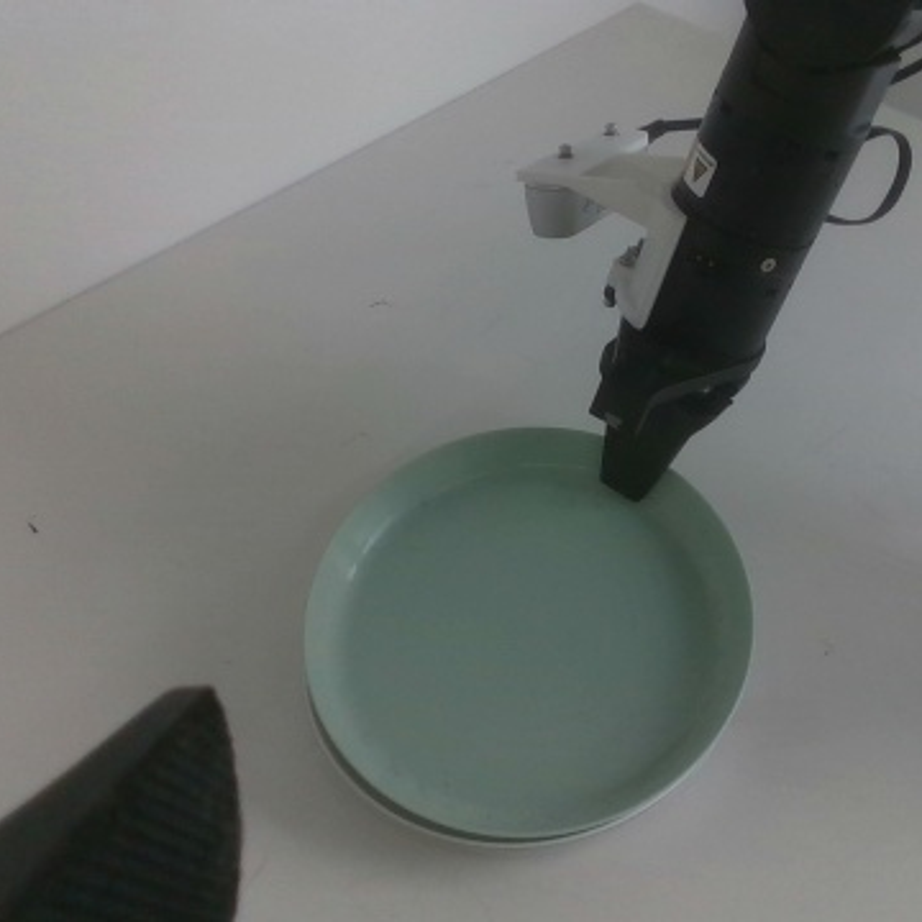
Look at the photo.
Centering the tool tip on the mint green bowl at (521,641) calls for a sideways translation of 0.8 in to the left.
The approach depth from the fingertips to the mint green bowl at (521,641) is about 14.0 in.
